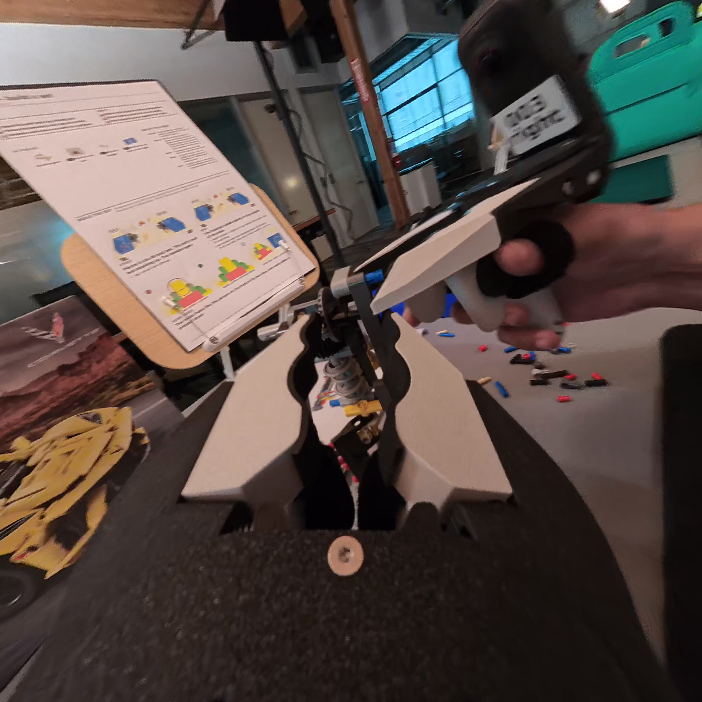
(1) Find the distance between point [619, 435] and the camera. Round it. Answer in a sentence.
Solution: As far as I can tell, point [619, 435] is 0.24 meters from the camera.
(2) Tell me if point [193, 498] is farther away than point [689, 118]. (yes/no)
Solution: No
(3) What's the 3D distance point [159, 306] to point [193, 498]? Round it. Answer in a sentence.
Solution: The real-world distance between point [159, 306] and point [193, 498] is approximately 0.45 meters.
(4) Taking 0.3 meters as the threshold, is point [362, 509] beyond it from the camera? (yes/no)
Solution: No
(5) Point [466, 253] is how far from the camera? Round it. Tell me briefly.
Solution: From the lens, point [466, 253] is about 0.13 meters away.
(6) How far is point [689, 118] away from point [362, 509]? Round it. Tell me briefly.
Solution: Point [689, 118] and point [362, 509] are 1.35 meters apart.
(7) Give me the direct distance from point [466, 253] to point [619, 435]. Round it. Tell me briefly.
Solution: The Euclidean distance from point [466, 253] to point [619, 435] measures 0.23 meters.
